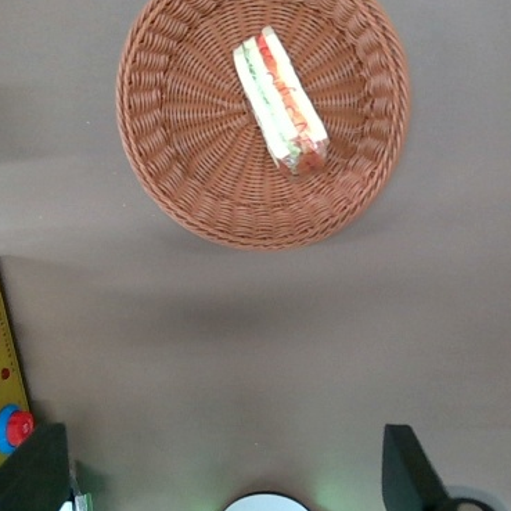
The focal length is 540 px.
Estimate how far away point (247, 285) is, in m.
0.649
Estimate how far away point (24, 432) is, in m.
0.677
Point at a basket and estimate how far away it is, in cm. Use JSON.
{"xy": [197, 150], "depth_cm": 59.7}
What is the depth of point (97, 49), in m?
0.579
